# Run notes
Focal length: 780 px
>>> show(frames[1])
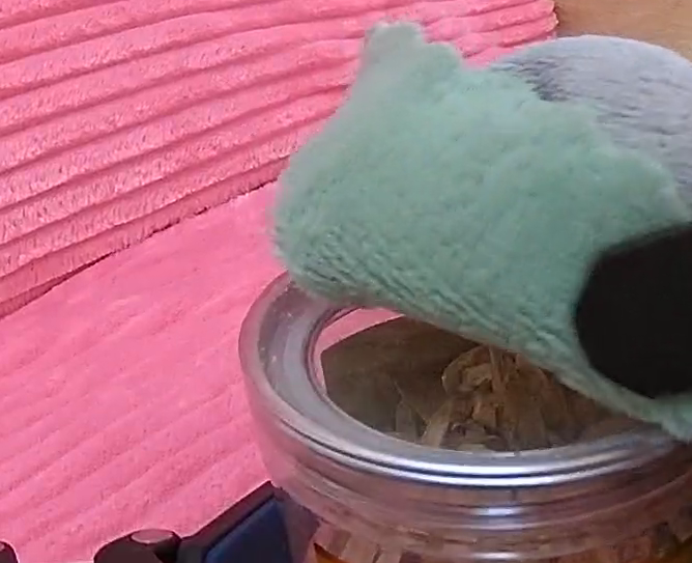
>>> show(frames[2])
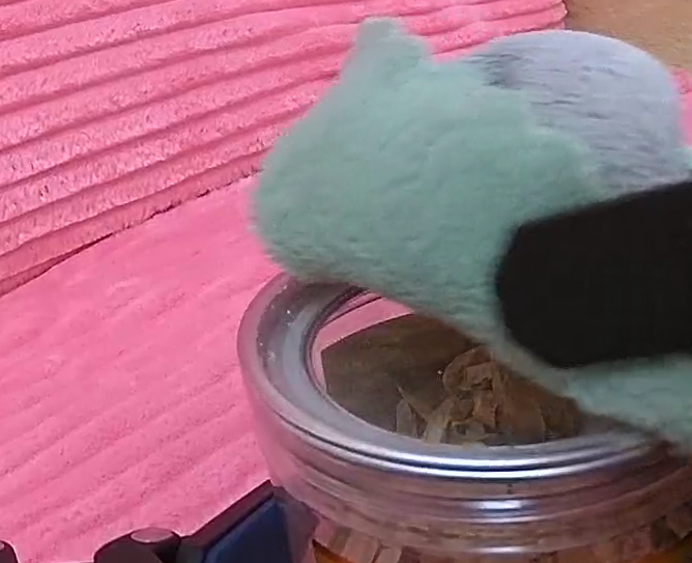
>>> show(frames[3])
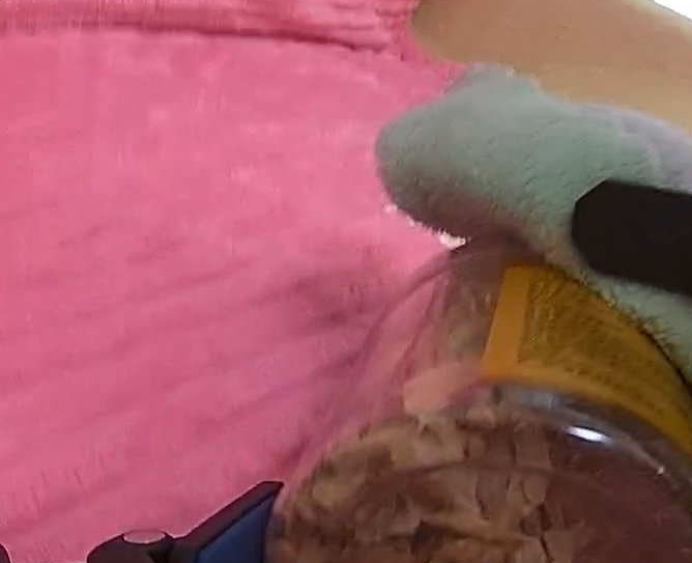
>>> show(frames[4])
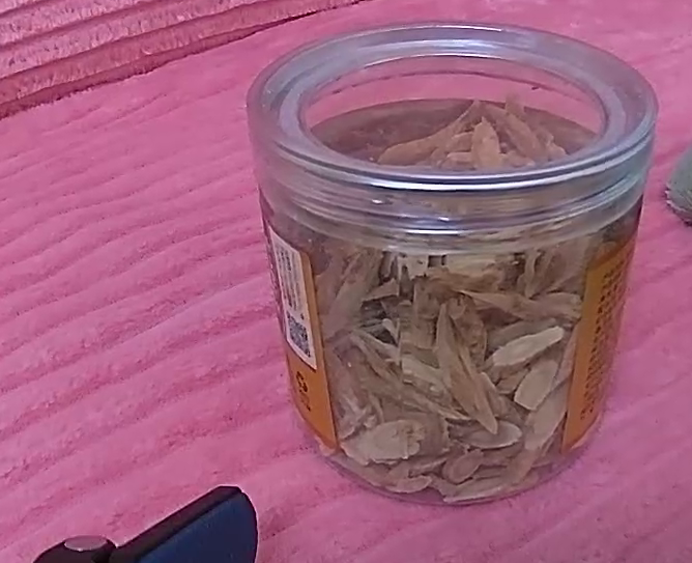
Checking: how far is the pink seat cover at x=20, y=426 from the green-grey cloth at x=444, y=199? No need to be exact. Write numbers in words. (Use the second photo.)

twenty-three centimetres

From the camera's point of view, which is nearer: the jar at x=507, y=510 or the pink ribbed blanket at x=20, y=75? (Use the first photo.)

the jar

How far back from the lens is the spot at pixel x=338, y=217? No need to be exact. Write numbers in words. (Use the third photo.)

thirty-four centimetres

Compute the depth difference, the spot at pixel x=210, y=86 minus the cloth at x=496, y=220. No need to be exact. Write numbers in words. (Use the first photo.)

thirty-seven centimetres

